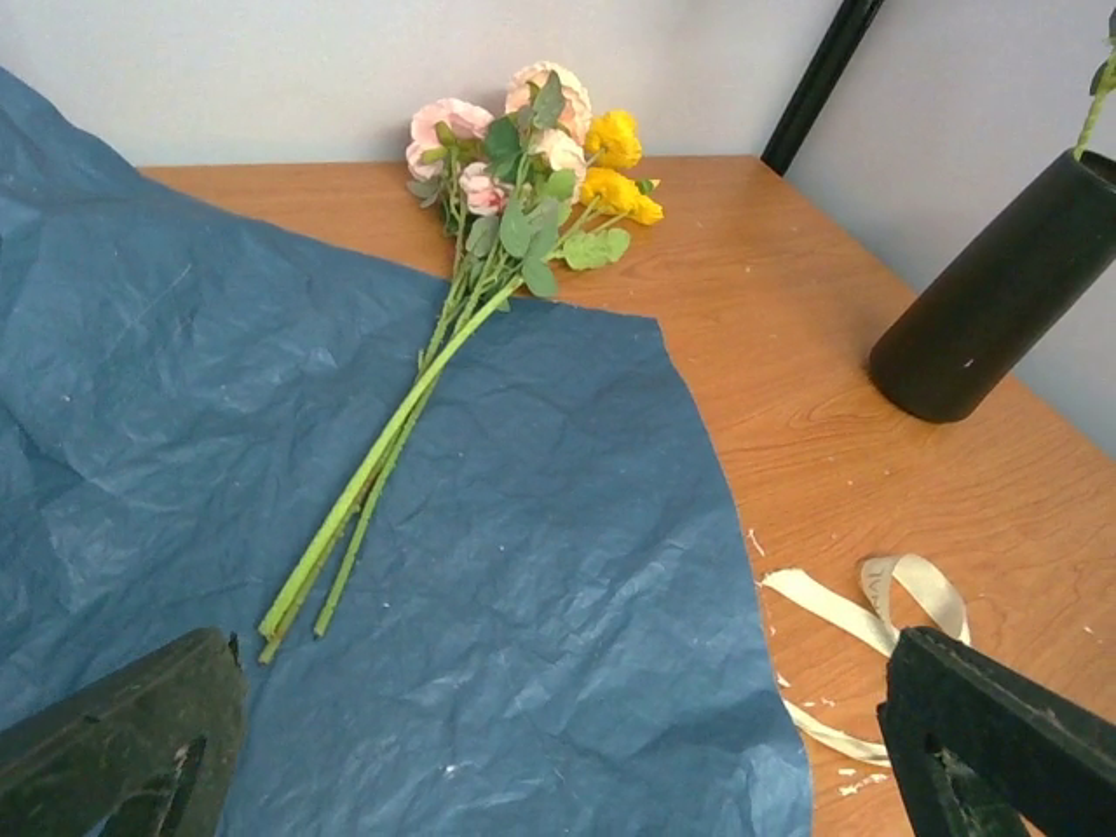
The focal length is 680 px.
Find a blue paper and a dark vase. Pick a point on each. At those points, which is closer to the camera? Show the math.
Blue paper: at (541, 663), depth ≈ 34.0 cm
Dark vase: at (1020, 274), depth ≈ 48.5 cm
Compare the depths: 34.0 < 48.5
Answer: blue paper
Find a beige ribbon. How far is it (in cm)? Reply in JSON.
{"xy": [912, 571], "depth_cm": 44.2}
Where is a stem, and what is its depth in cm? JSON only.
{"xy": [351, 496], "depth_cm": 36.3}
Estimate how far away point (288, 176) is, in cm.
56.2
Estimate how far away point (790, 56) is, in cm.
79.2
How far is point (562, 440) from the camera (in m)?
0.44
